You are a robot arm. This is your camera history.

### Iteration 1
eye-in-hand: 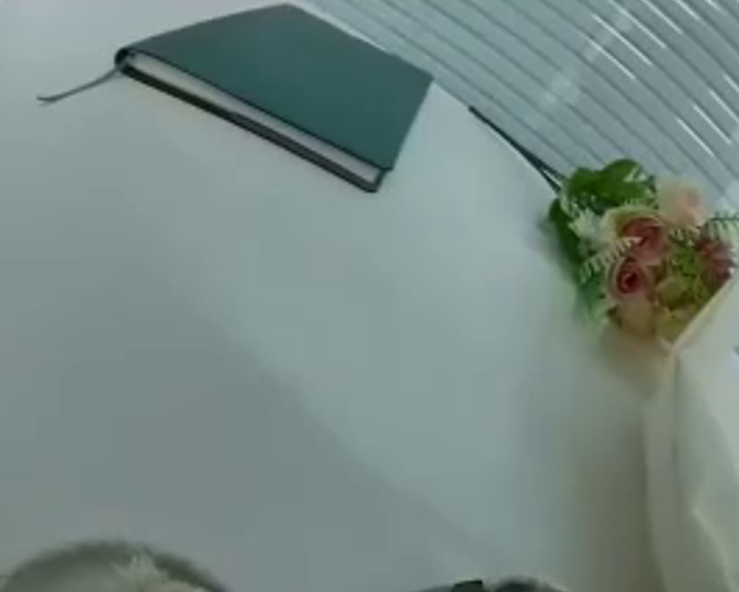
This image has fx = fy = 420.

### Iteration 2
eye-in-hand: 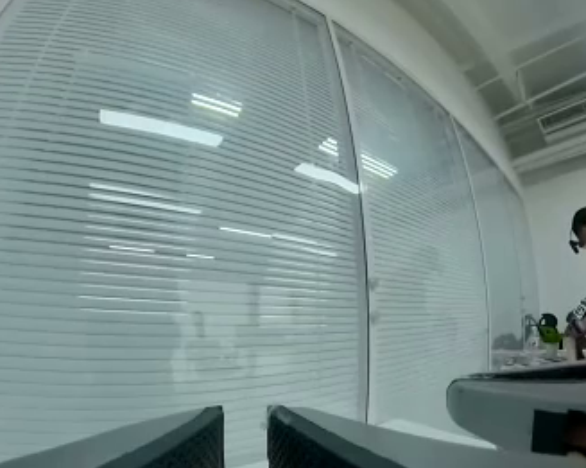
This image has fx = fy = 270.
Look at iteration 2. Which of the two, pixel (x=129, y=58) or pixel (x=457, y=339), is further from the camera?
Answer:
Pixel (x=457, y=339)
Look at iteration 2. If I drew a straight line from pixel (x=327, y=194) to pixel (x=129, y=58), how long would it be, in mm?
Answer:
630 mm
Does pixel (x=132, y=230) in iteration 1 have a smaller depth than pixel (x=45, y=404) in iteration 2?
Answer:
Yes
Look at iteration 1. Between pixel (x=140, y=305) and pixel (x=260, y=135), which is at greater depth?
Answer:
Pixel (x=260, y=135)
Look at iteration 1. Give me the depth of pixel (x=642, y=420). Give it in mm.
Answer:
190 mm
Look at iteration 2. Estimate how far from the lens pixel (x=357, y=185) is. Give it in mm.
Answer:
879 mm
